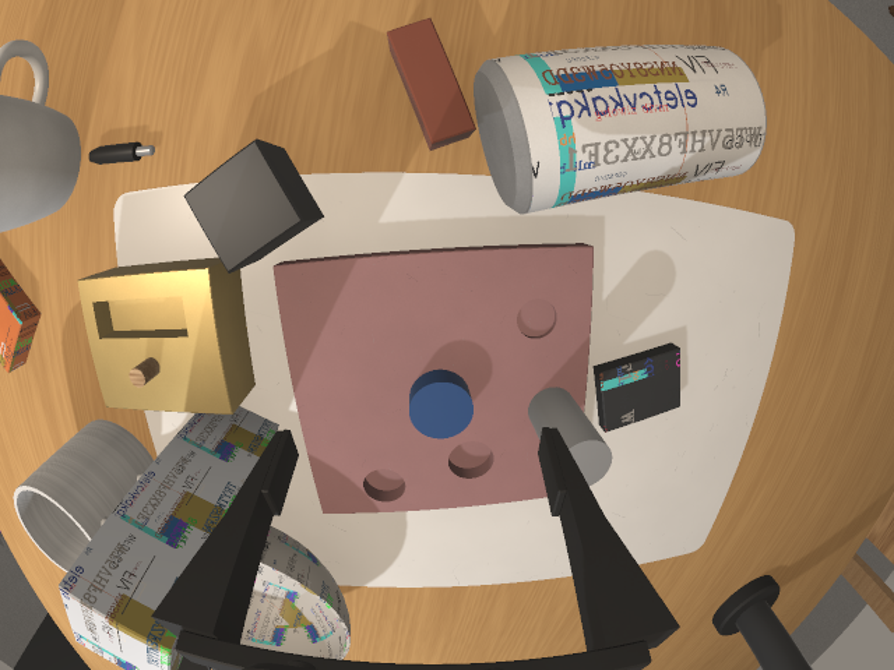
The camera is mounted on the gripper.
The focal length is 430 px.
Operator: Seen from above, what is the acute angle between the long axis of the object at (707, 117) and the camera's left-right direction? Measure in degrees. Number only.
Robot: 14
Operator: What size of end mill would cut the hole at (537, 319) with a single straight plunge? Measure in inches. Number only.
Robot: 0.8
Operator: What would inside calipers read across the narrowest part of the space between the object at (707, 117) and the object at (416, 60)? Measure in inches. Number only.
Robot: 0.2
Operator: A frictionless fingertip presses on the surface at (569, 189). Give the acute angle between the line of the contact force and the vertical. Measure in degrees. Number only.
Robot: 52
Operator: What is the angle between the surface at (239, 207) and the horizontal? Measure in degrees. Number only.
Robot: 0
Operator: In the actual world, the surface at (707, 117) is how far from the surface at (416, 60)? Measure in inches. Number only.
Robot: 4.7
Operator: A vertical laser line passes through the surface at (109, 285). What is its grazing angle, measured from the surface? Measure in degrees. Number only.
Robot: 89
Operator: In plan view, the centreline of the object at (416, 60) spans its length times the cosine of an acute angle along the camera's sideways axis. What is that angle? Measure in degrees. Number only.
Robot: 70
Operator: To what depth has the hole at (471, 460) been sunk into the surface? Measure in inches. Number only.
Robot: 0.4
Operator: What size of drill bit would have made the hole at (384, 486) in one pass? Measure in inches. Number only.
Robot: 1.0
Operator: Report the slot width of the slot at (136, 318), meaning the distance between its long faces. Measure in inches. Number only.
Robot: 0.8
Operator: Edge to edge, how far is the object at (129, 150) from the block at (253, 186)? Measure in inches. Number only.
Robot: 1.9
